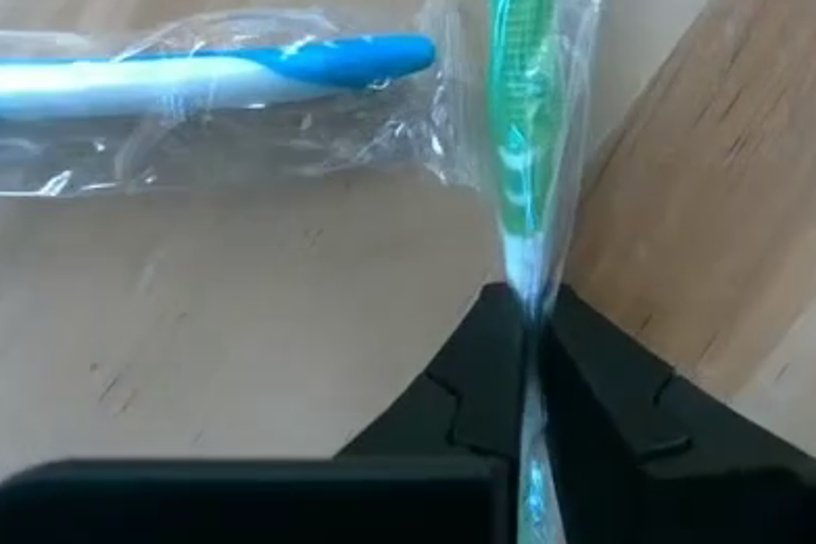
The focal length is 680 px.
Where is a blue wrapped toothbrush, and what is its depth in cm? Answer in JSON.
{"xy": [103, 76], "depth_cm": 8.1}
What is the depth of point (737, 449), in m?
0.059
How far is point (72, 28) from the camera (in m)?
0.082
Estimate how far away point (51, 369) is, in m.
0.089
